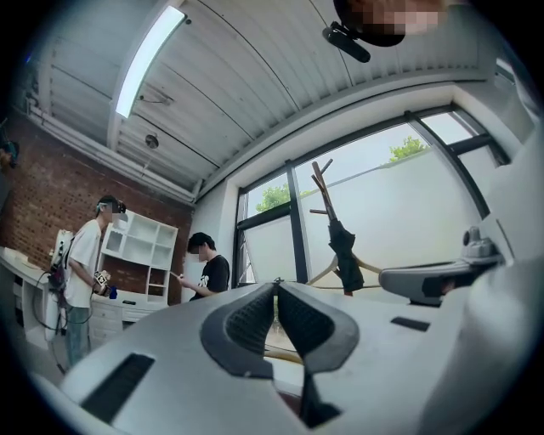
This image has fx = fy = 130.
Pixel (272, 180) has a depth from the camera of 1.85 m.
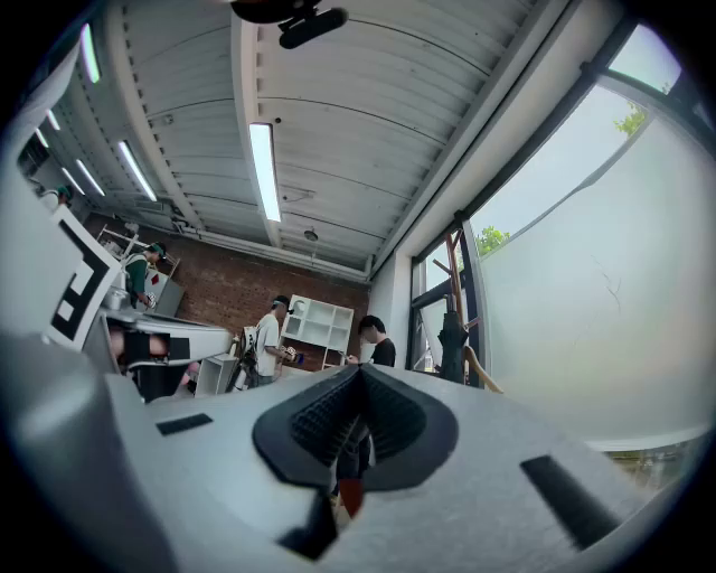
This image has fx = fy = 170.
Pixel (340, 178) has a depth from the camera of 1.69 m.
